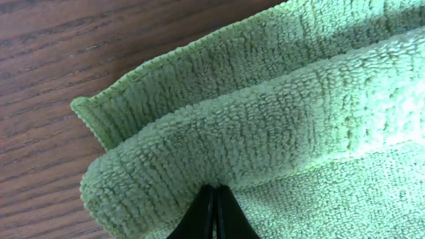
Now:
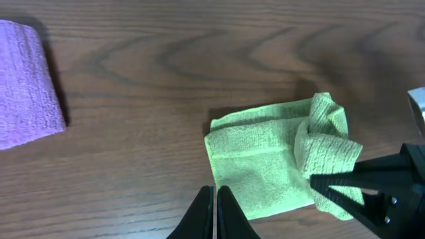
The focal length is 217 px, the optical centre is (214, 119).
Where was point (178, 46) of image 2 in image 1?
out of view
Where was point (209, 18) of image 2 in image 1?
out of view
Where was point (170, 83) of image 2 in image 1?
out of view
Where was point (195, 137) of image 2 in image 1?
[66, 147]
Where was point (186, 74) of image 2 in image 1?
out of view
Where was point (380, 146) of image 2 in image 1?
out of view
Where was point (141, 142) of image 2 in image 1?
out of view
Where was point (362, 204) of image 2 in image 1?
out of view
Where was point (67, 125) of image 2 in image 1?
out of view
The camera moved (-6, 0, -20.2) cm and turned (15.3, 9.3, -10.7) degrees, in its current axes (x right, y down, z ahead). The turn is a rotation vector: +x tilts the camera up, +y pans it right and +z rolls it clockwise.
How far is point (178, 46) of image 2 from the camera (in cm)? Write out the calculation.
Same point in image 1: out of view, so can't triangulate
Depth by eye ~ 29.8 cm
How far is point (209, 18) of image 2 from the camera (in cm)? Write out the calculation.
Same point in image 1: out of view, so can't triangulate
Depth by eye ~ 31.3 cm
